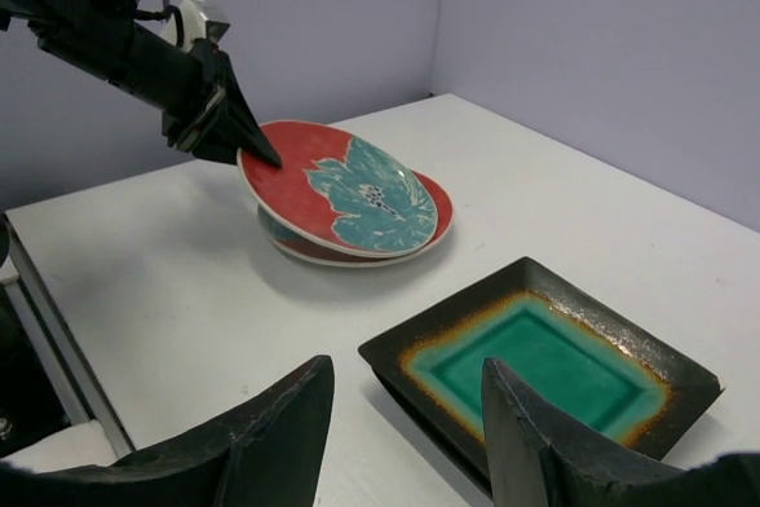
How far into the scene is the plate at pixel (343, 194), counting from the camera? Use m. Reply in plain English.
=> In camera coordinates, the plate at pixel (343, 194) has a depth of 0.544 m.
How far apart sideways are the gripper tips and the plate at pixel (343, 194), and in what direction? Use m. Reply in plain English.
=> The side offset from the fingertips to the plate at pixel (343, 194) works out to 0.084 m left.
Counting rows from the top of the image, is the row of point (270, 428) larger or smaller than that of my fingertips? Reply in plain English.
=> The row number is larger for point (270, 428).
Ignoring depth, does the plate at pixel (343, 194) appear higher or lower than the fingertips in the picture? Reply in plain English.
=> In the picture, the plate at pixel (343, 194) appears higher than the fingertips.
